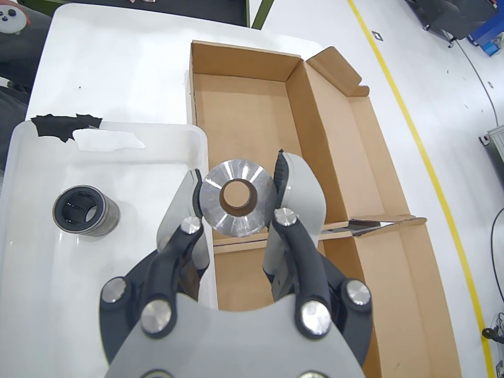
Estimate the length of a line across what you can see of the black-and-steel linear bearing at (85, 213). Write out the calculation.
Actual size ≈ 5.2 cm
Edges: (82, 234), (90, 186)
Apparent size = √((90 − 82)² + (234 − 186)²) = 49 px
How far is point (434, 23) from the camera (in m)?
2.476
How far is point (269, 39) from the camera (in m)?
0.499
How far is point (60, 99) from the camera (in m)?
0.323
